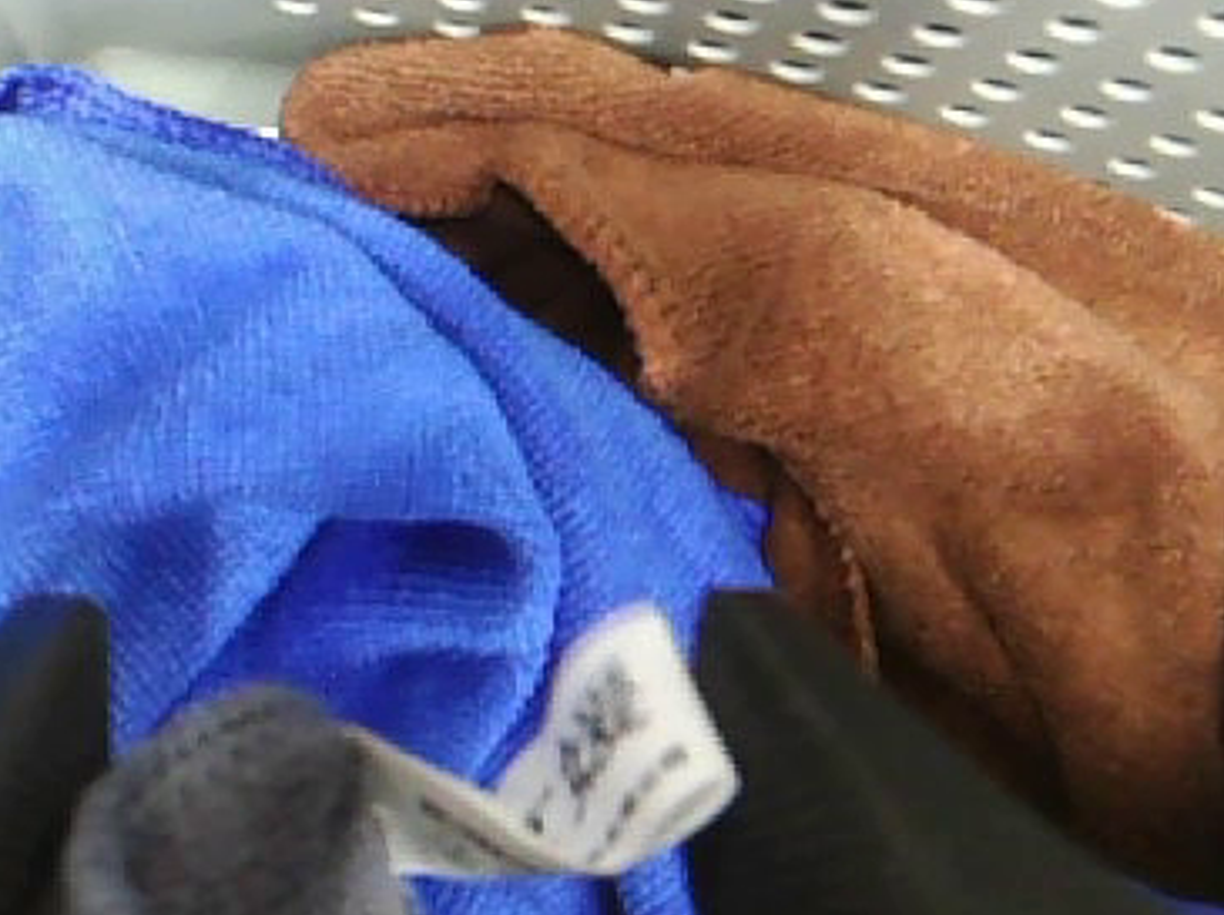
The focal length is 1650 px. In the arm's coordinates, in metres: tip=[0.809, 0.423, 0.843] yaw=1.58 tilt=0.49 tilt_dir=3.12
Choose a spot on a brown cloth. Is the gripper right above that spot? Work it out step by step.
Brown cloth: at (1081, 460)
Spot straight below the gripper: (376, 656)
Offset right in the picture ≈ 0.083 m
Offset up in the picture ≈ 0.020 m
Picture right, in the arm's axes = (cos(yaw), sin(yaw)) = (cos(1.58), sin(1.58)) = (-0.009, 1.000)
Picture up, in the arm's axes = (-sin(yaw), cos(yaw)) = (-1.000, -0.009)
Move = offset right × picture right + offset up × picture up = 0.083 × (-0.009, 1.000) + 0.020 × (-1.000, -0.009) = (-0.021, 0.083) m
Target = tip + move = (0.809, 0.423) + (-0.021, 0.083) = (0.788, 0.506) m
Length of the move = √((-0.021)² + 0.083²) = 0.086 m
Lined up (within 0.02 m)? 0.086 ≥ 0.02, so no
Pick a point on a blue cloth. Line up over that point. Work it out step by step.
Blue cloth: at (98, 350)
Spot straight below the gripper: (376, 656)
Offset right in the picture ≈ -0.027 m
Offset up in the picture ≈ 0.029 m
Picture right, in the arm's axes = (cos(yaw), sin(yaw)) = (cos(1.58), sin(1.58)) = (-0.009, 1.000)
Picture up, in the arm's axes = (-sin(yaw), cos(yaw)) = (-1.000, -0.009)
Move = offset right × picture right + offset up × picture up = -0.027 × (-0.009, 1.000) + 0.029 × (-1.000, -0.009) = (-0.029, -0.027) m
Target = tip + move = (0.809, 0.423) + (-0.029, -0.027) = (0.780, 0.396) m
Length of the move = √((-0.029)² + (-0.027)²) = 0.040 m
Lined up already (within 0.02 m)? 0.040 ≥ 0.02, so no
